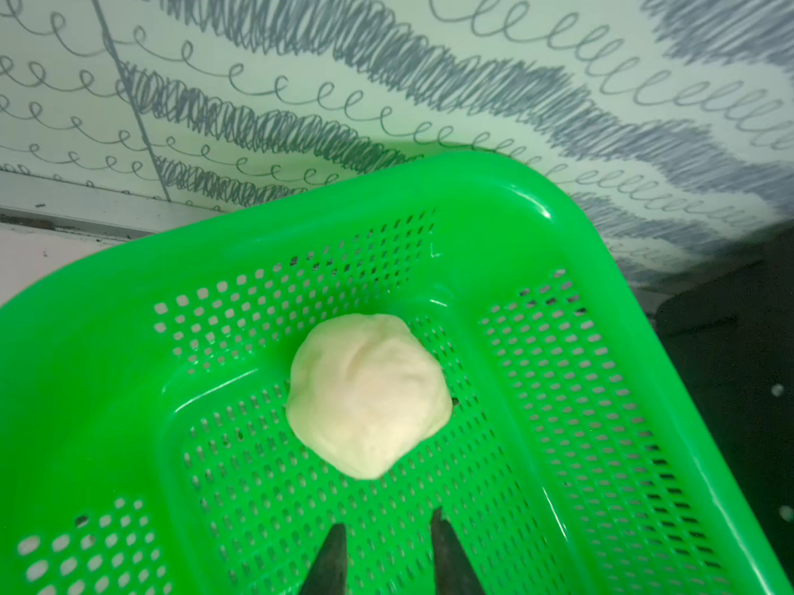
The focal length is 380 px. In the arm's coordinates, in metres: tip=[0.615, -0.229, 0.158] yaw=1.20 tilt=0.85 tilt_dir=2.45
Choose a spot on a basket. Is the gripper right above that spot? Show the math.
Basket: pixel (116, 508)
Spot straight below the gripper: (315, 502)
Error right in the image ≈ -0.085 m
Error up in the image ≈ 0.002 m
Image right, in the arm's axes = (cos(yaw), sin(yaw)) = (cos(1.20), sin(1.20)) = (0.362, 0.932)
Image up, in the arm's axes = (-sin(yaw), cos(yaw)) = (-0.932, 0.362)
Move = error right × image right + error up × image up = -0.085 × (0.362, 0.932) + 0.002 × (-0.932, 0.362) = (-0.033, -0.078) m
New position = tip + move = (0.615, -0.229) + (-0.033, -0.078) = (0.582, -0.307) m
Length of the move = √((-0.033)² + (-0.078)²) = 0.085 m
Lined up (within 0.02 m)? 0.085 ≥ 0.02, so no
